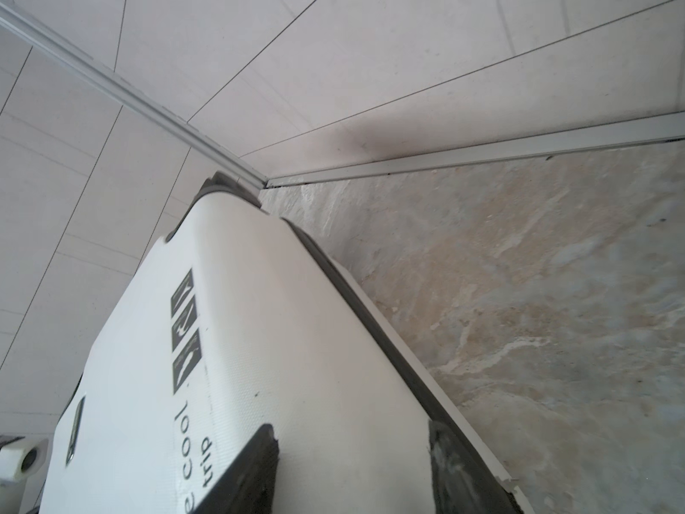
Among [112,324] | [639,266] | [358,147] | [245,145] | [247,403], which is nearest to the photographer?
[247,403]

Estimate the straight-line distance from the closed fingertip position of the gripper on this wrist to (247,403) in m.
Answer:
0.042

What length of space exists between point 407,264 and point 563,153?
0.579 ft

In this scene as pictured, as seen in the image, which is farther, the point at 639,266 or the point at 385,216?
the point at 385,216

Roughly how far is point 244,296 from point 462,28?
26.6cm

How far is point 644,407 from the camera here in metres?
0.172

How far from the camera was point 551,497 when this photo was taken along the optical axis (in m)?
0.184

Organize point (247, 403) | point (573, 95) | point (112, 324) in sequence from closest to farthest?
1. point (247, 403)
2. point (573, 95)
3. point (112, 324)

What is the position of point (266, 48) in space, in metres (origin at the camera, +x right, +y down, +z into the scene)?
(-0.090, -0.232, 0.362)

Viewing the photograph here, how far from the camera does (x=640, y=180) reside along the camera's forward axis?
219 millimetres

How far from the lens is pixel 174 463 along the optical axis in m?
0.116

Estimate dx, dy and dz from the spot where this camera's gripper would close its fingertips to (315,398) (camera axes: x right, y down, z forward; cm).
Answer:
(-1.1, -0.4, 2.0)

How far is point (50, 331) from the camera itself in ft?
1.881

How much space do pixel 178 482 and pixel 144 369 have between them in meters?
0.110

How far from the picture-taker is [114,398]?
8.09 inches

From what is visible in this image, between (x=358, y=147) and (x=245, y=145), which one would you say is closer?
(x=358, y=147)

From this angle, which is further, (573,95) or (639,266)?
(573,95)

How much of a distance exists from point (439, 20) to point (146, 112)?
2.015 feet

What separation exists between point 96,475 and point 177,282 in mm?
120

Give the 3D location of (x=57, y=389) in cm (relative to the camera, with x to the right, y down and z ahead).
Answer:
(-59.6, 25.7, 59.3)

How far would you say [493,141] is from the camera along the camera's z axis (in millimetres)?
332

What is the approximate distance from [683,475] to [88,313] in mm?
858

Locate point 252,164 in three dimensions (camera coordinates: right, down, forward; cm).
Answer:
(-22.1, -20.9, 72.7)

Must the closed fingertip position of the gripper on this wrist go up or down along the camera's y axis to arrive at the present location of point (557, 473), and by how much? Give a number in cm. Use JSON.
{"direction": "down", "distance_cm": 8.3}

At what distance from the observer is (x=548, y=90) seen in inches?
10.36

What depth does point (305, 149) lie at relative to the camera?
54.5 centimetres

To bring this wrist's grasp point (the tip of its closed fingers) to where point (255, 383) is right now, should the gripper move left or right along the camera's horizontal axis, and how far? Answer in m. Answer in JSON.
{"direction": "left", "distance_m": 0.036}
